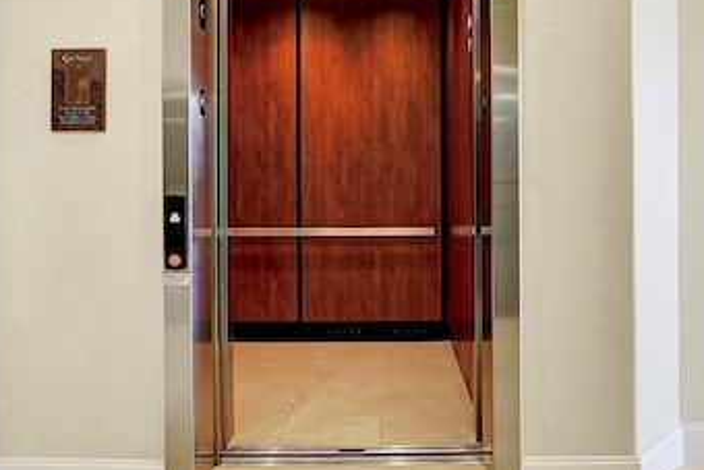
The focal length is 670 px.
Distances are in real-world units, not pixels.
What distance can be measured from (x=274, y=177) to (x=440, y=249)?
4.11 ft

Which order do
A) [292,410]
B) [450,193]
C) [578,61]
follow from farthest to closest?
[450,193] > [292,410] > [578,61]

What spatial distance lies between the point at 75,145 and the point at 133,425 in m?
1.03

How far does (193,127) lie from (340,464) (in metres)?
1.46

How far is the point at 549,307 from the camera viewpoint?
2408mm

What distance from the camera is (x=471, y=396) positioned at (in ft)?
11.2

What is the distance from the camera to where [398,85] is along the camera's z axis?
4.55m

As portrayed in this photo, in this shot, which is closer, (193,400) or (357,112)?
(193,400)

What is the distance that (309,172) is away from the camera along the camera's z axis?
15.4 ft

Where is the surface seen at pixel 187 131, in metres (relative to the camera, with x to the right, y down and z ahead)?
(-0.59, -0.38, 2.46)

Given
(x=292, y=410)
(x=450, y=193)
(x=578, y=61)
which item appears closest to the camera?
(x=578, y=61)

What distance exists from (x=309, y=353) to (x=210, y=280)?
1.91 meters

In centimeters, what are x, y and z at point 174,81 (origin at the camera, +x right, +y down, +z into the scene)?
(-63, -55, 244)

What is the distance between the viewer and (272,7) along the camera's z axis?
182 inches

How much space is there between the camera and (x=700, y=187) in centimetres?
261

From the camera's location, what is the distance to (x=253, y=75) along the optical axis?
4.66 metres

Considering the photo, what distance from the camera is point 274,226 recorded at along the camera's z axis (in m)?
4.74

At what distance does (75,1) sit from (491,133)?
1579mm

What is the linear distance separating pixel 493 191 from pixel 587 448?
3.24ft

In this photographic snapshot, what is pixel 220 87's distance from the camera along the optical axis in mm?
2792

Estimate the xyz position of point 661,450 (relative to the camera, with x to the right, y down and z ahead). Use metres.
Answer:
(1.19, 0.82, 2.56)

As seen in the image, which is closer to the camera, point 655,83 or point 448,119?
point 655,83
